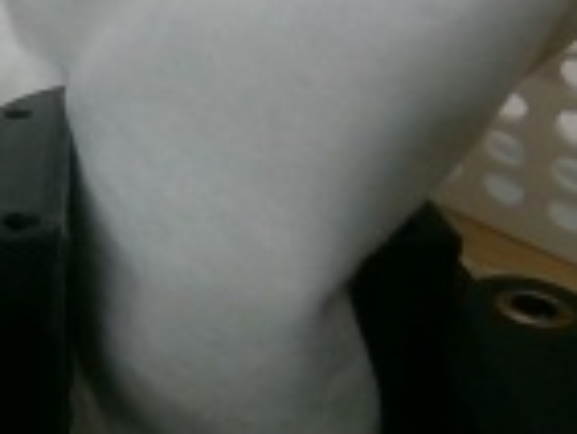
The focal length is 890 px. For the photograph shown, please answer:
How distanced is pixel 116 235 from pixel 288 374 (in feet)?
0.067

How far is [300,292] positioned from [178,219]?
13mm

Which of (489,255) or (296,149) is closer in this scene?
(296,149)

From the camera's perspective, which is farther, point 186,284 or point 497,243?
point 497,243

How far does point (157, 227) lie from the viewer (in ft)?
0.273

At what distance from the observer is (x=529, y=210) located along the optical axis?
227 mm

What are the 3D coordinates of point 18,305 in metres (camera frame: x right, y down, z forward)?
(-0.023, 0.008, 0.075)

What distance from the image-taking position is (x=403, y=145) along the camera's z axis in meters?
0.076

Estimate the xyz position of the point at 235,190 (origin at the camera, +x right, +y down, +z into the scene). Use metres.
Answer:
(-0.005, -0.002, 0.080)

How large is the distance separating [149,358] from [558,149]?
13.9 cm

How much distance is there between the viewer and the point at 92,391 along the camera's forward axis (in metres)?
0.089

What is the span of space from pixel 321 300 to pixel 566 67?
4.61 inches

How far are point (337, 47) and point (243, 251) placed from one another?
0.020 metres

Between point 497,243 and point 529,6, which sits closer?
point 529,6

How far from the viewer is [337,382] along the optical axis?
0.271ft

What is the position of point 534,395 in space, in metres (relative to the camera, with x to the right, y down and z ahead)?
(0.016, 0.012, 0.069)

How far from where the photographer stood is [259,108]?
0.254ft

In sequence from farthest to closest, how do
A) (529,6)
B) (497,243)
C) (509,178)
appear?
1. (497,243)
2. (509,178)
3. (529,6)

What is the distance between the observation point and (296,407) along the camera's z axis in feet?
0.269

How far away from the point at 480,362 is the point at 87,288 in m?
0.037

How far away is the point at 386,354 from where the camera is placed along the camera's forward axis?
0.086 m

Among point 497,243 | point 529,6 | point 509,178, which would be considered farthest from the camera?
point 497,243

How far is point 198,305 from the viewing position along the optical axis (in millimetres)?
81
